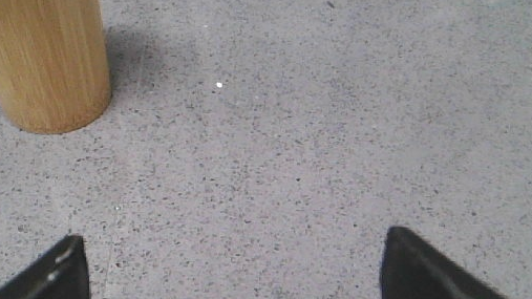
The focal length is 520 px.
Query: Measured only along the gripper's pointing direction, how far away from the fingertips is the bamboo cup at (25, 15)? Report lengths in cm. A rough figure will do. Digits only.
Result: 19
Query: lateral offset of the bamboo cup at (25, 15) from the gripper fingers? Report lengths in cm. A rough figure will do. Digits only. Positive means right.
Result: -12
